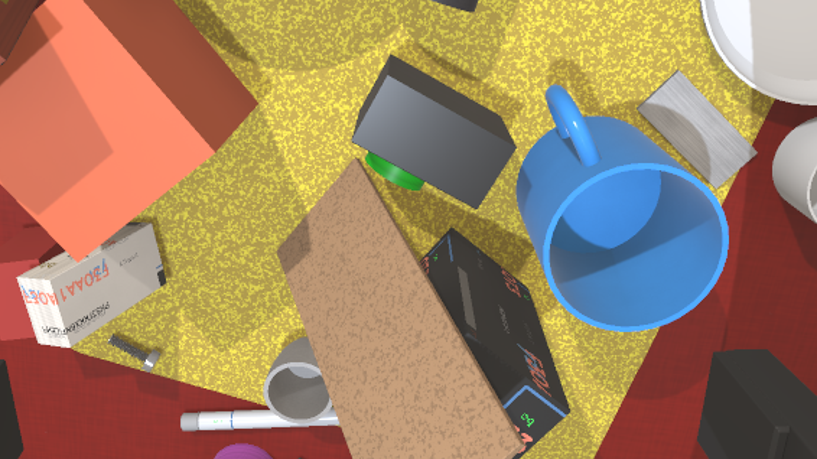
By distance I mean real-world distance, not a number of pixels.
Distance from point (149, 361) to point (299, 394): 4.1 inches
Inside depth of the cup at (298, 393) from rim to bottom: 1.6 inches
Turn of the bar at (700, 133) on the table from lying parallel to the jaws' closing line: 42°
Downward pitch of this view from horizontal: 69°
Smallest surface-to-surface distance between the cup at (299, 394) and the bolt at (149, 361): 3.2 inches
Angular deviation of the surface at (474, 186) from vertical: 90°
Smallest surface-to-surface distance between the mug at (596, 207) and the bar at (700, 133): 0.3 inches
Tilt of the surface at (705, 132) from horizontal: 0°
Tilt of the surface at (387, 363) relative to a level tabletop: 63°
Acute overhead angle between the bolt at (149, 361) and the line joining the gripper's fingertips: 33°
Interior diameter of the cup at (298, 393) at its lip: 1.6 inches
